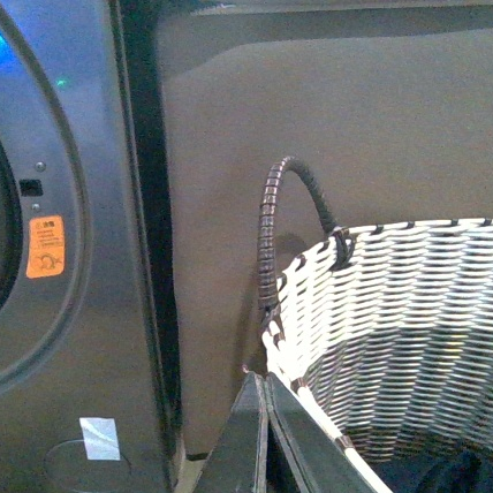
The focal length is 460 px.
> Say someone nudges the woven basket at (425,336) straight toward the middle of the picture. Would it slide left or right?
Left.
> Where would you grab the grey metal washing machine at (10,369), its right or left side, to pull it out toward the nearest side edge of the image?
Left.
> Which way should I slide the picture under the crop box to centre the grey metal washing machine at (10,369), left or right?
Right.
